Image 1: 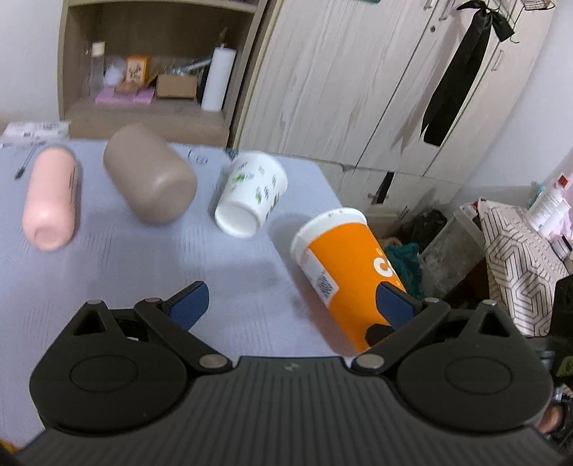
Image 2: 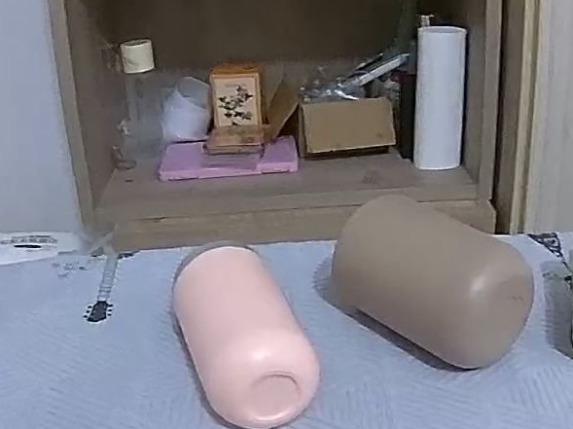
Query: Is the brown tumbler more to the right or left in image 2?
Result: right
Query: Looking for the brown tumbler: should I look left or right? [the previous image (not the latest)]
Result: left
